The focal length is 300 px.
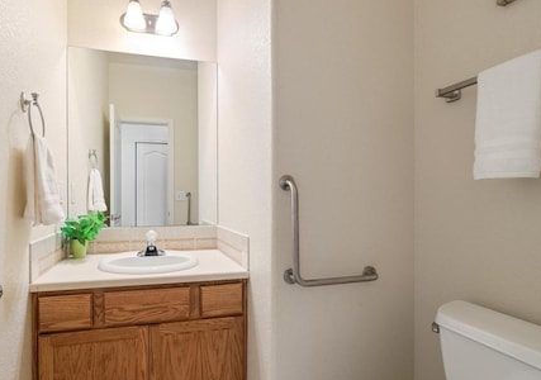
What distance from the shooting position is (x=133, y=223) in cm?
177

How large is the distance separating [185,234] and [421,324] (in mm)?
1327

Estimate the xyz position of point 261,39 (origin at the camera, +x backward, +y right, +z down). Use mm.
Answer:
(-1312, -58, -602)

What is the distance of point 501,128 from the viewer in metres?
1.02

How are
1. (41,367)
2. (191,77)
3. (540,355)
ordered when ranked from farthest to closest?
(191,77)
(41,367)
(540,355)

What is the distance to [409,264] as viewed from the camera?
141cm

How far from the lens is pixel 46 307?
3.45 feet

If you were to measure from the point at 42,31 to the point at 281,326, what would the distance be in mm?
1631

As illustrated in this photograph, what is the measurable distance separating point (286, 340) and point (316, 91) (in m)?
0.98

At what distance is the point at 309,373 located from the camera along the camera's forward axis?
1.17 metres

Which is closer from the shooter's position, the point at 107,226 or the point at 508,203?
the point at 508,203

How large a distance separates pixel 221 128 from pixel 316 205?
2.97 feet

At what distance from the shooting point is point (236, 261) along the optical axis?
156 centimetres

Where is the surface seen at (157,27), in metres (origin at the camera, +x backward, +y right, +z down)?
(-1.88, -0.72, -0.99)

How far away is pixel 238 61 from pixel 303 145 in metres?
0.67

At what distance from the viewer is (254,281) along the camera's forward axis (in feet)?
4.36

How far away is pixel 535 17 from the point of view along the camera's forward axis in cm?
111

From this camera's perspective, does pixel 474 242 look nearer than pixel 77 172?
Yes

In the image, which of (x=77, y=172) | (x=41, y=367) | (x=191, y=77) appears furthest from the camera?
(x=191, y=77)

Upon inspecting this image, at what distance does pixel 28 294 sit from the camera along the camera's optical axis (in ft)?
3.36

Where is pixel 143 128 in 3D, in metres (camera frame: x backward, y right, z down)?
(-1.87, -0.83, -0.39)

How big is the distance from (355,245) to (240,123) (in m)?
0.79

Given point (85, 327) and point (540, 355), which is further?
point (85, 327)
